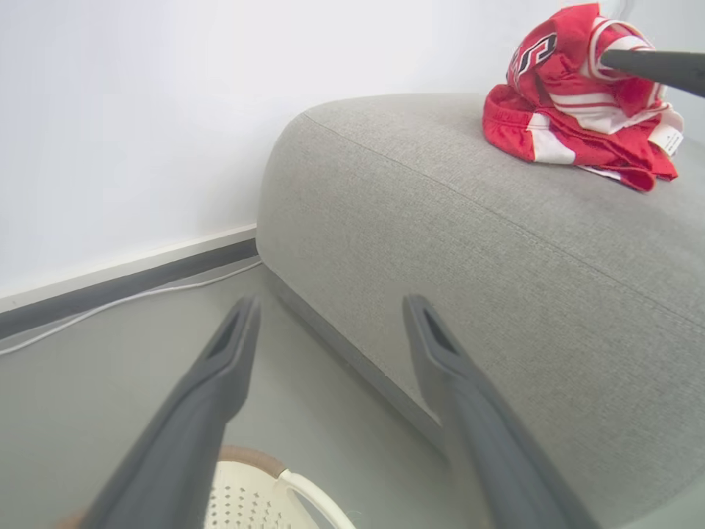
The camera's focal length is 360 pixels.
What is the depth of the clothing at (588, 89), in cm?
32.7
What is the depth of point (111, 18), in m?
0.376
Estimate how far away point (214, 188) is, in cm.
60.3
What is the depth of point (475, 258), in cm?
30.4
